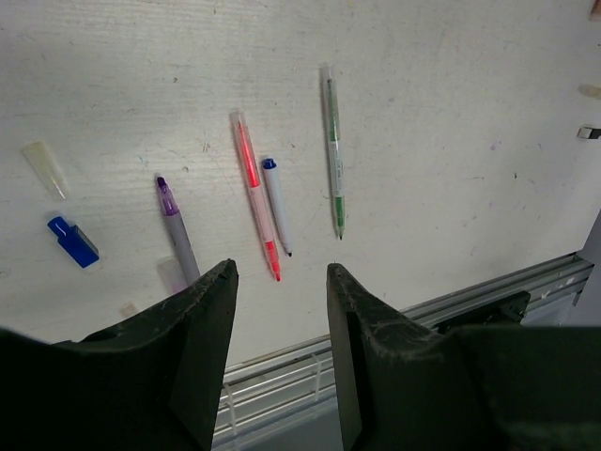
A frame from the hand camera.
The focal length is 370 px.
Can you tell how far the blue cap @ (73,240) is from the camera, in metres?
0.218
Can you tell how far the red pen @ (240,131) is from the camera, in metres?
0.245
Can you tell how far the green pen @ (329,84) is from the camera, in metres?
0.265
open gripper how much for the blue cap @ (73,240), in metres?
0.013
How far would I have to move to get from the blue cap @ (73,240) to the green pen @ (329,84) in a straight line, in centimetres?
19.8
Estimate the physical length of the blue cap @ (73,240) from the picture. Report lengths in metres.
0.034
